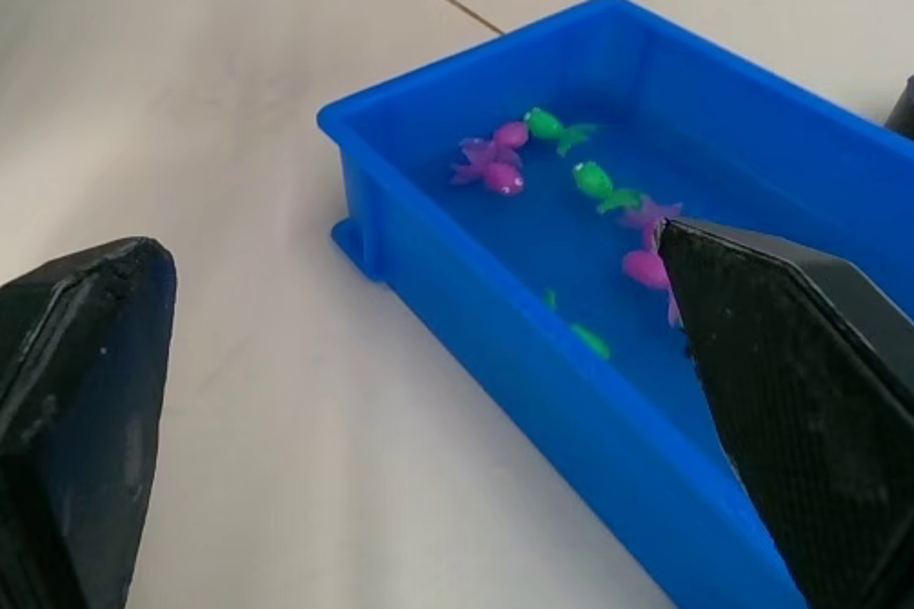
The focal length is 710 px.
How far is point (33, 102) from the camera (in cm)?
47.7
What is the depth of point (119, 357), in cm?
7.2
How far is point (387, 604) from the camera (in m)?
0.240
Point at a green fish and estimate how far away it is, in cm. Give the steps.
Position in the image: (542, 124)
Opposite edges: (527, 124), (583, 141)
Size in the image = √((583 - 527)² + (141 - 124)²) = 59 px
Real size ≈ 3.3 cm
Depth = focal length × real size / size in the image = 710 × 3.3 / 59 = 39.7 cm
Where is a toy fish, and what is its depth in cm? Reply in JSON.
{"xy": [495, 162], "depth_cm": 35.7}
